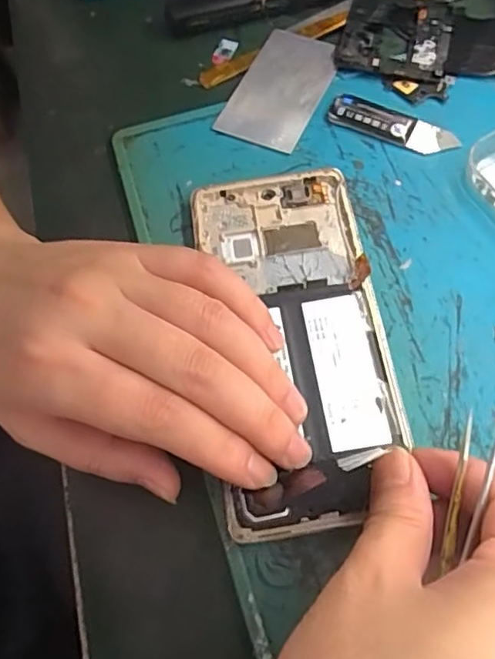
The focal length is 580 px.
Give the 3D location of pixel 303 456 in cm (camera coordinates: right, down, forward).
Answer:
(2.1, 4.7, 21.4)

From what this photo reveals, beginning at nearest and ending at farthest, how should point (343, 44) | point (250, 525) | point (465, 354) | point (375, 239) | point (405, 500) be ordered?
point (405, 500) < point (250, 525) < point (465, 354) < point (375, 239) < point (343, 44)

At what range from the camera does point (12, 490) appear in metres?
0.429

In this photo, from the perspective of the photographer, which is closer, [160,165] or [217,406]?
[217,406]

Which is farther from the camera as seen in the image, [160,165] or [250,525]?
[160,165]

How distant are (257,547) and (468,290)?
0.469 ft

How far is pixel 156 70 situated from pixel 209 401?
22.0cm

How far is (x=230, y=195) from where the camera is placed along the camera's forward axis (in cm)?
28.1

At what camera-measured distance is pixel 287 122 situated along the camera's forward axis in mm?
300

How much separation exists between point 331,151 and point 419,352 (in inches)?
4.60

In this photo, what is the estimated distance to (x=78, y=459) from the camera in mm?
221

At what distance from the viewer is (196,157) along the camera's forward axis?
29.9cm

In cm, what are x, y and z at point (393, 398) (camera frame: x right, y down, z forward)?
(5.9, 2.8, 23.1)

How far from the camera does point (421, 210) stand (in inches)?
10.83

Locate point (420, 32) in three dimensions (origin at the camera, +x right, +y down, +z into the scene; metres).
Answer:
(0.097, -0.166, 0.319)

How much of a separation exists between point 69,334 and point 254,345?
0.065m

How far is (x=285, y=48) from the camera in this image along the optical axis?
32.7cm

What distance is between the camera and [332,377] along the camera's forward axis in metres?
0.236

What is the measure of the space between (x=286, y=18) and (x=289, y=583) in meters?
0.297

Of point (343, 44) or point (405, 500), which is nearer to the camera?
point (405, 500)

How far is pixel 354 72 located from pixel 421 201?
0.291ft

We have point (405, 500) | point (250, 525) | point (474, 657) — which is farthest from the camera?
point (250, 525)

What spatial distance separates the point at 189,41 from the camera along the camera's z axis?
0.334 metres
